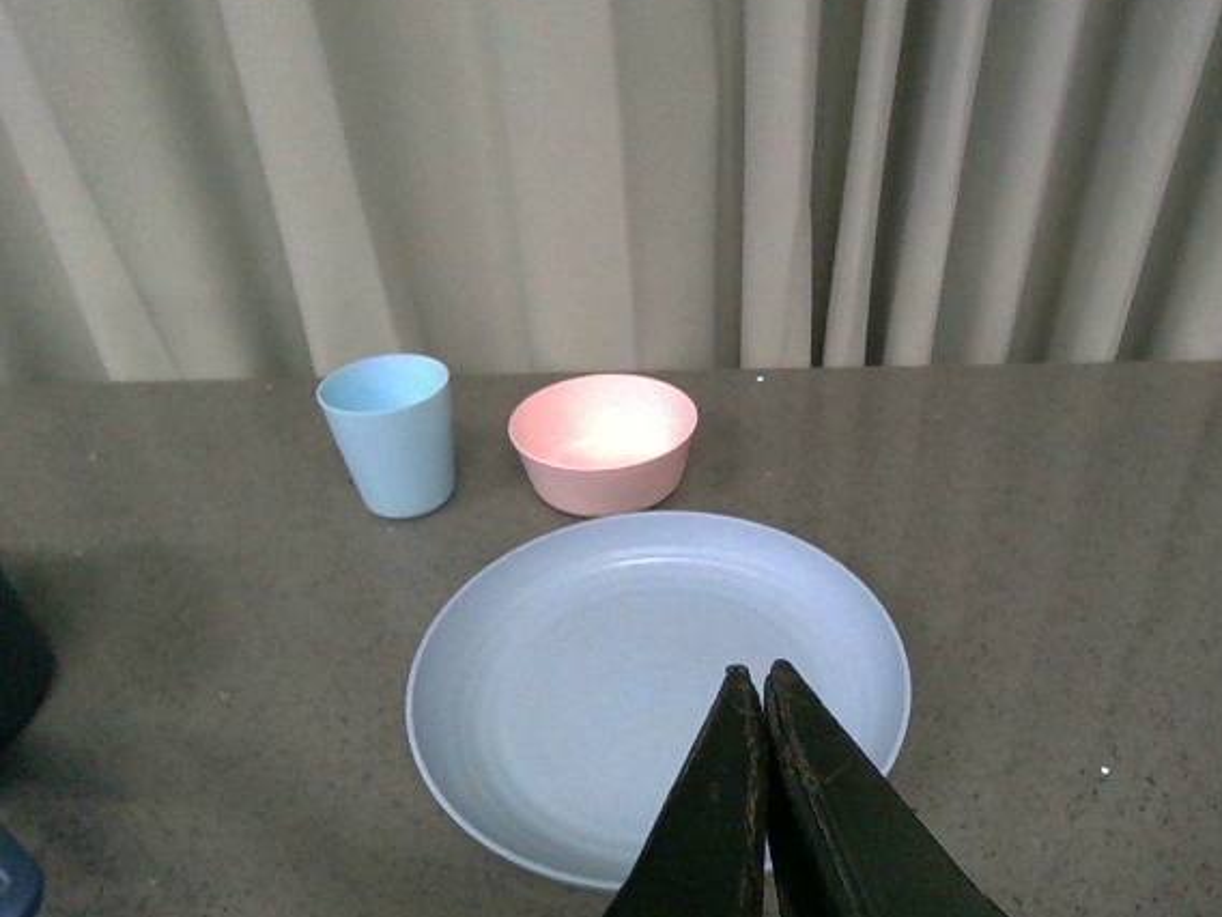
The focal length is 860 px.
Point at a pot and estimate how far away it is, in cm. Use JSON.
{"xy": [26, 657], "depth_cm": 40.6}
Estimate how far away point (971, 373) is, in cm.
70.8
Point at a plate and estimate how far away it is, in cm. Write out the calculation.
Location: (566, 676)
Edge pixels: (425, 778), (868, 588)
Apparent size = √((868 - 425)² + (778 - 588)²) = 482 px
True size ≈ 22.2 cm
Depth = focal length × true size / apparent size = 860 × 22.2 / 482 = 39.6 cm
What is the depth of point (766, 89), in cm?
57.1
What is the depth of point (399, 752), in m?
0.383
